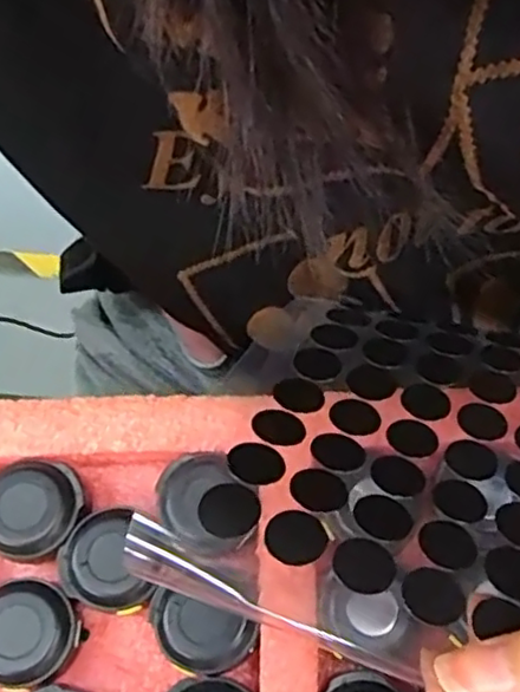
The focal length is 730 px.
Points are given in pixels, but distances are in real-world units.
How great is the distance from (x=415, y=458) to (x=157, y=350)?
25.7cm

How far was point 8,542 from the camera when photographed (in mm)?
207

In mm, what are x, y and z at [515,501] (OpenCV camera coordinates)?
(63, 38, 170)

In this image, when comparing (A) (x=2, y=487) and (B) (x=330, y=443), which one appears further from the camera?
(A) (x=2, y=487)

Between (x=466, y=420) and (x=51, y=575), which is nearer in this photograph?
(x=466, y=420)

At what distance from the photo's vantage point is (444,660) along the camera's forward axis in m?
0.13

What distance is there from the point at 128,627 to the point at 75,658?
1.6cm

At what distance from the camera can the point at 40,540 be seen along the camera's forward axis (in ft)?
0.68

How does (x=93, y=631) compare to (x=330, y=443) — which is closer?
(x=330, y=443)

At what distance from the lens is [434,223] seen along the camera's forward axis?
0.24m

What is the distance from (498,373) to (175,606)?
112 mm

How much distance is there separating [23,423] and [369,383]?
104 millimetres

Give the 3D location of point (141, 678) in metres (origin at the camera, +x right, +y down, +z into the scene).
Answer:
(-0.034, 0.094, 0.199)

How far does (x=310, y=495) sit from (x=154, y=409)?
2.86 inches

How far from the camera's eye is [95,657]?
0.664 ft

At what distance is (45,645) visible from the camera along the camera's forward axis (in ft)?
0.64

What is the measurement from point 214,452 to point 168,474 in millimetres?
15

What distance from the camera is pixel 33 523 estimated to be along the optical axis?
209 mm

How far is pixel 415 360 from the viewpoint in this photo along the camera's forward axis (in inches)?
8.13

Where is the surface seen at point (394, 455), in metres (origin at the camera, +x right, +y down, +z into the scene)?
(0.034, 0.028, 0.178)

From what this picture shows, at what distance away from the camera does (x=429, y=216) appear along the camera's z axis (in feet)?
0.80
